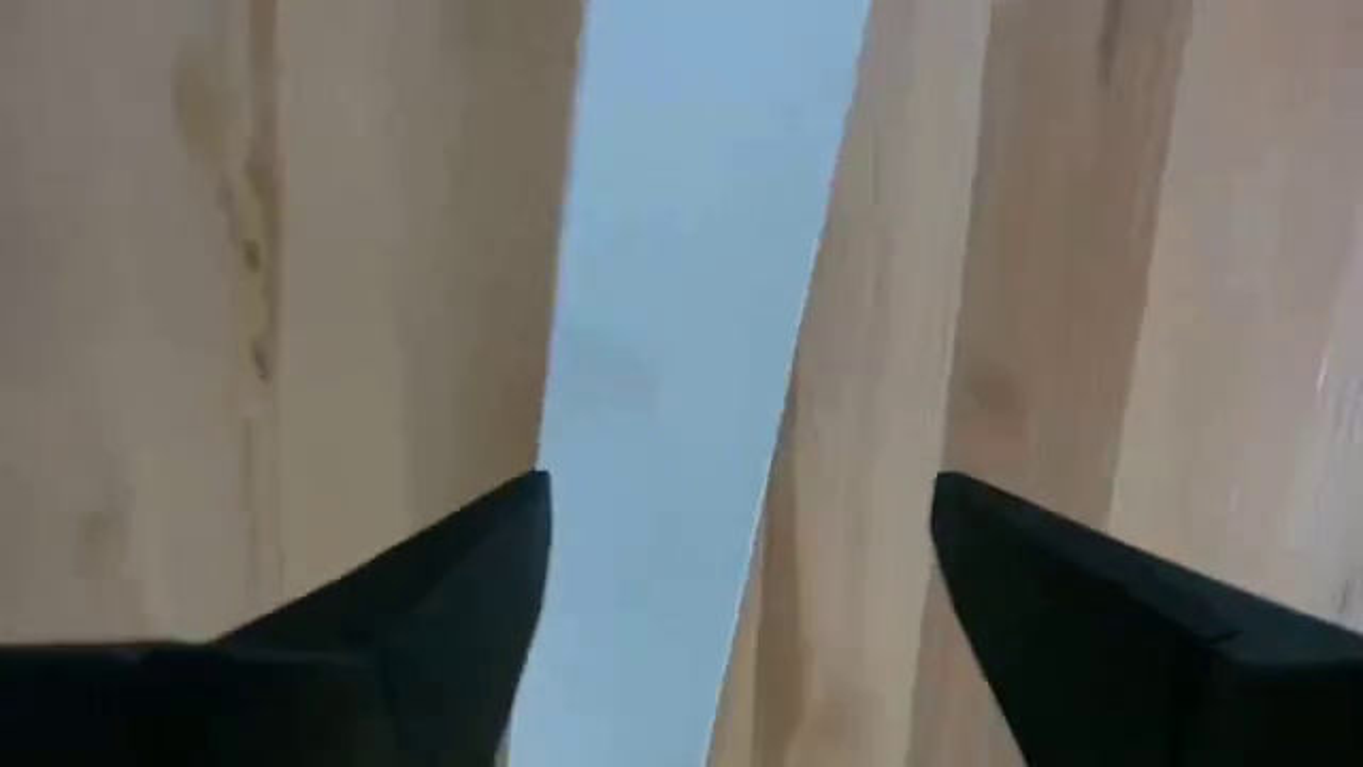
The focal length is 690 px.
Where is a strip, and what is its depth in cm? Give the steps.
Pixel: (682, 320)
Edges: (551, 368), (782, 393)
Span in the image = sqrt((782 - 551)**2 + (393 - 368)**2) = 232 px
True span ~ 5.9 cm
Distance = focal length * true span / span in the image = 690 * 5.9 / 232 = 17.5 cm
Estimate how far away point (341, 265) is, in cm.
17.6
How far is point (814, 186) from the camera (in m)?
0.165
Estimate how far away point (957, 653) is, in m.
0.186
